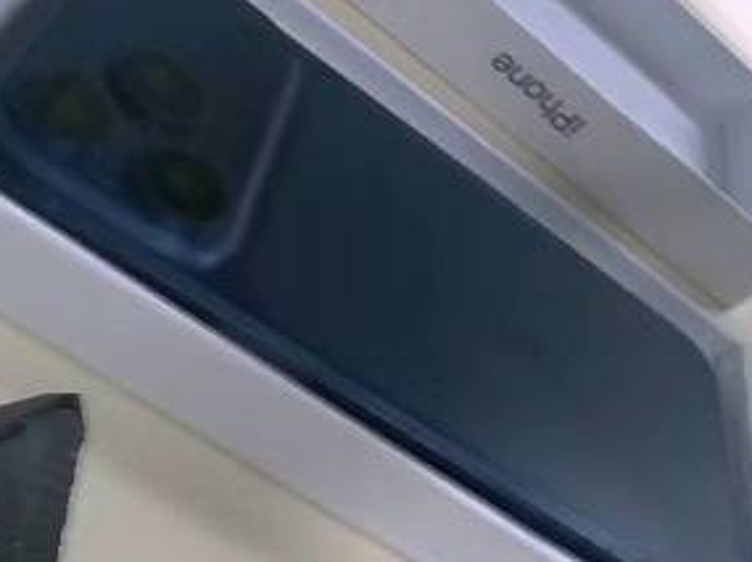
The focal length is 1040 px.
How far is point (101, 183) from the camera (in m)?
0.150
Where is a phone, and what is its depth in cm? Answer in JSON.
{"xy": [138, 109], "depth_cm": 16.3}
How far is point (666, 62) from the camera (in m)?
0.374
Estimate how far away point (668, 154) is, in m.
0.292
